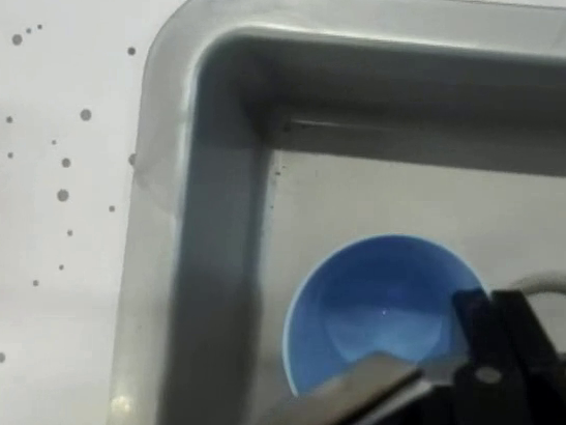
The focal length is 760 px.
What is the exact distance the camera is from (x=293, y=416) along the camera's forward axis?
4.50 inches

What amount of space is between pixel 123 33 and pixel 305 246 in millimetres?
86

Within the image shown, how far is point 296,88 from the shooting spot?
0.787ft

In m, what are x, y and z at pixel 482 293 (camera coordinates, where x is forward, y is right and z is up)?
(0.161, 0.043, -0.018)

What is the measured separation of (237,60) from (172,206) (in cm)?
4.6

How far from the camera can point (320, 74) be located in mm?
227

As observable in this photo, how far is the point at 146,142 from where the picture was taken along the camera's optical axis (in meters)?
0.211

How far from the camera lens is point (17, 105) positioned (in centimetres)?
22.1

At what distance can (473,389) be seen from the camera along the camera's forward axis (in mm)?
119

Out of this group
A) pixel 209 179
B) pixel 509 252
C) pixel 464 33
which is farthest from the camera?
pixel 509 252

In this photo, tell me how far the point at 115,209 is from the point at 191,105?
0.035 m

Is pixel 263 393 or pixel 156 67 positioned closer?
pixel 156 67

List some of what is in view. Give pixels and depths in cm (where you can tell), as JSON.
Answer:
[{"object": "drain", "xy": [565, 323], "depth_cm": 23.8}, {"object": "blue cup", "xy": [374, 314]}]

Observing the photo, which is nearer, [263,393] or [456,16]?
[456,16]

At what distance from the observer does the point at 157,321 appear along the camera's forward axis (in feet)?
0.680

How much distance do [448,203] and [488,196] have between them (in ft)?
0.044

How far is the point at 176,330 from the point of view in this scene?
0.695ft

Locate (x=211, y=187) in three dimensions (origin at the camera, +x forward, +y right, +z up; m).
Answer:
(0.224, -0.020, 0.007)
